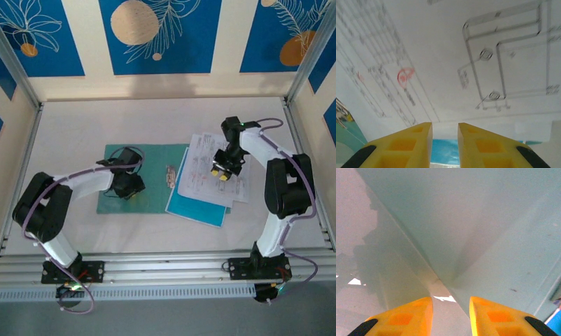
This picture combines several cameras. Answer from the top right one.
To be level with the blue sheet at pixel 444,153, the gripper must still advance 0.075 metres.
